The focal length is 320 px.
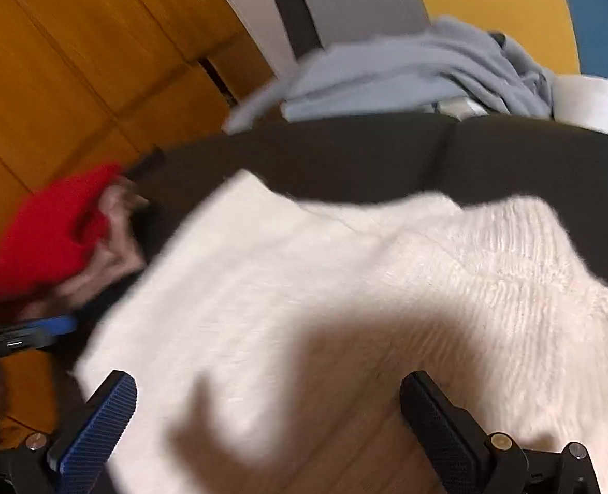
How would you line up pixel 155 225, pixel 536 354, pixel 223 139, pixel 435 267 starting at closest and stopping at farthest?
pixel 536 354 → pixel 435 267 → pixel 155 225 → pixel 223 139

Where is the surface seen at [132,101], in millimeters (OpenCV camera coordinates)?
(-576, -526, 930)

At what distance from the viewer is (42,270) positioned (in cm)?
31.0

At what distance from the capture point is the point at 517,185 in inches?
8.78

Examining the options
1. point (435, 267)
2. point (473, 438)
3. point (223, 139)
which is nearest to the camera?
point (473, 438)

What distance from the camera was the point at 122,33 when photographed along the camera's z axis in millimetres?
843

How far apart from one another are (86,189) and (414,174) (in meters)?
0.418

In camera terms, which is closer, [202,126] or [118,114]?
[118,114]

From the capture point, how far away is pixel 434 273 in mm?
180

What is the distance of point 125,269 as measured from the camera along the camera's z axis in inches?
14.22

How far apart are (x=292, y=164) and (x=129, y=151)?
2.737ft

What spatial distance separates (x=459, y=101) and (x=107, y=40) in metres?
1.104

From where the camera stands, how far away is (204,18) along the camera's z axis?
1066mm

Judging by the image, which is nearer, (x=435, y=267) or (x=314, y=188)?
(x=435, y=267)

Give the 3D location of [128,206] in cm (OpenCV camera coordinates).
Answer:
(-25.8, -6.5, 42.7)

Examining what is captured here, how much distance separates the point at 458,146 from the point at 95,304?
0.487m

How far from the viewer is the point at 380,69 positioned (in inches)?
24.28

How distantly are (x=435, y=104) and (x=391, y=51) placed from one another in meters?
0.193

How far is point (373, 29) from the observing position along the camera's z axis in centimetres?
75.9

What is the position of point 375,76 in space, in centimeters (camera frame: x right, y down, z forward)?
(16.3, -36.9, 62.1)

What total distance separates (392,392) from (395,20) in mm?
910

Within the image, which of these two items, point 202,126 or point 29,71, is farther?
point 202,126

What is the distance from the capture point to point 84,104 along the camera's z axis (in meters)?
0.809
